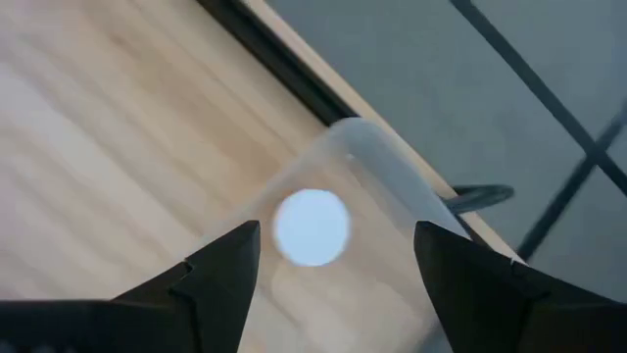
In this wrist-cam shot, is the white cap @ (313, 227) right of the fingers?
no

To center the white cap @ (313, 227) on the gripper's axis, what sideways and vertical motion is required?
left 1.0 cm, then down 3.7 cm

